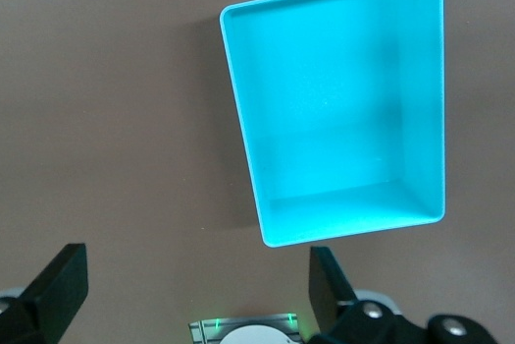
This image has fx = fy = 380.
Question: Homework: in the wrist camera image, how far above or below the gripper axis is the bin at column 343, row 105 in centimeters? Number only. Positive means down.
Answer: -3.0

Question: Is the bin positioned to the left or right of the gripper in this frame?
Answer: right

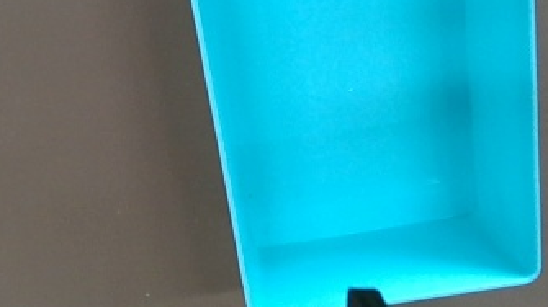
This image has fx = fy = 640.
Question: Is the open cyan plastic bin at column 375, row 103 positioned to the left or right of the gripper in this frame?
Answer: right

